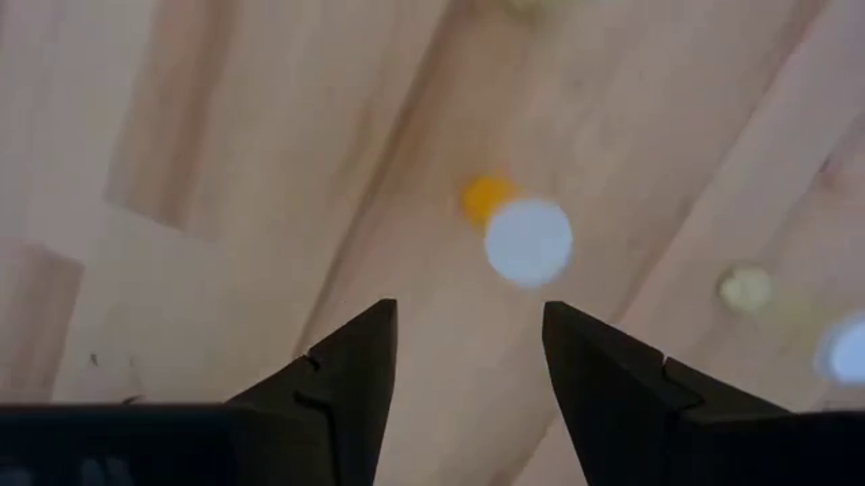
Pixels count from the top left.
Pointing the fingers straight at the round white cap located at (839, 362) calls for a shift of 0.231 m right and 0.098 m down.
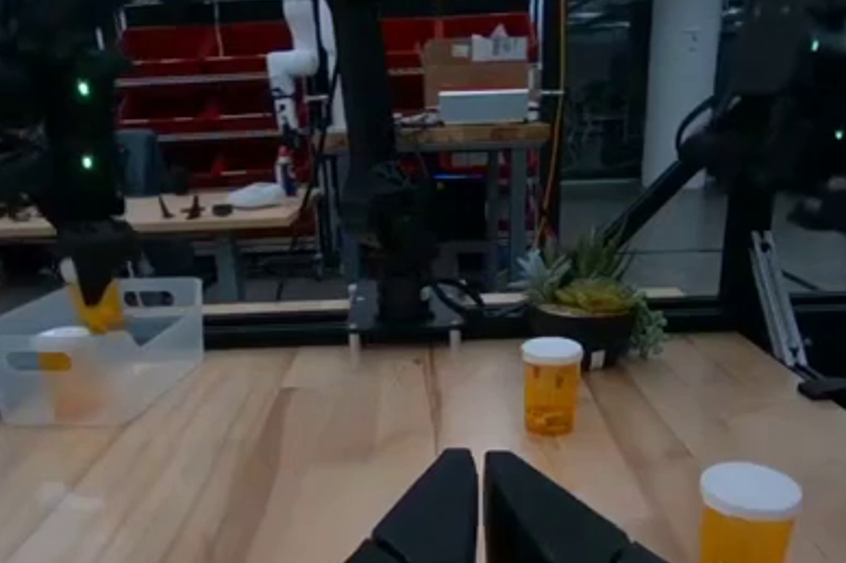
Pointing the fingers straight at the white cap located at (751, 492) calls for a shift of 0.146 m right and 0.117 m down.
